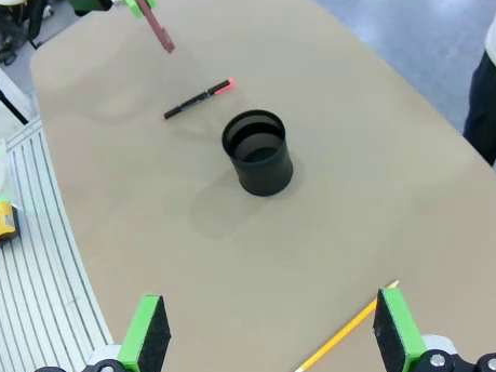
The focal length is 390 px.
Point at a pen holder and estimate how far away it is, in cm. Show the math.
Location: (254, 137)
Endpoints: (242, 113), (279, 191)
Span in the image = √((279 - 242)² + (191 - 113)²) = 86 px
Real span ≈ 12.1 cm
Distance from the camera = focal length · real span / span in the image = 390 · 12.1 / 86 = 54.9 cm
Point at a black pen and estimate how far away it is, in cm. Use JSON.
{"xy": [227, 83], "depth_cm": 65.8}
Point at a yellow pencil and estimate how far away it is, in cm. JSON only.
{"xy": [354, 323], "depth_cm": 46.3}
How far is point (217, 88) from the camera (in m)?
0.658
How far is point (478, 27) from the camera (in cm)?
186.3
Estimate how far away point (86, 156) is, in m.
0.652
